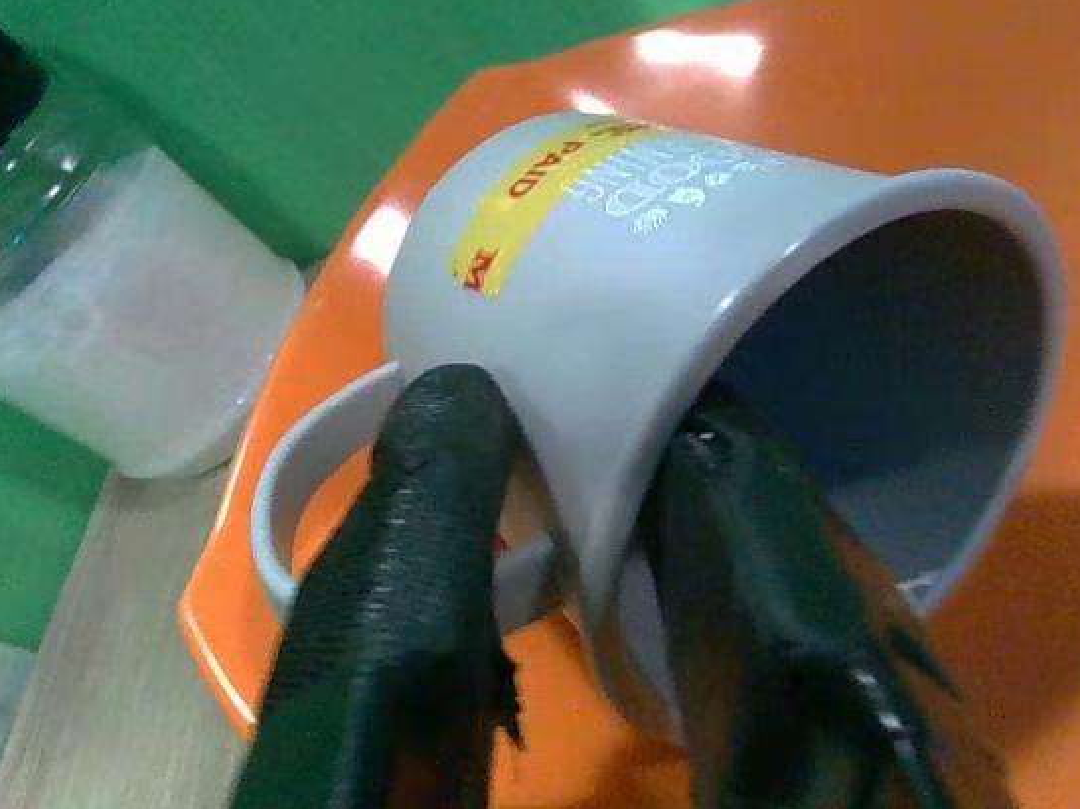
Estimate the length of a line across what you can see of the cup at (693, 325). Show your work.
Actual span: about 6.3 cm
Edge pixels: (586, 638), (754, 149)
Apparent span = sqrt((754 - 586)^2 + (638 - 149)^2) = 517 px
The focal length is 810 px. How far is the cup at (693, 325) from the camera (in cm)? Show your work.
Depth = focal length * actual span / apparent span = 810 * 6.3 / 517 = 9.9 cm
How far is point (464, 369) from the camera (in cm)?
9.3
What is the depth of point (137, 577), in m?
0.301
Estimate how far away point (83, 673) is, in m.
0.288
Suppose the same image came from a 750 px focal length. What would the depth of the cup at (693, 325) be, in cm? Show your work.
Depth = focal length * actual span / apparent span = 750 * 6.3 / 517 = 9.1 cm
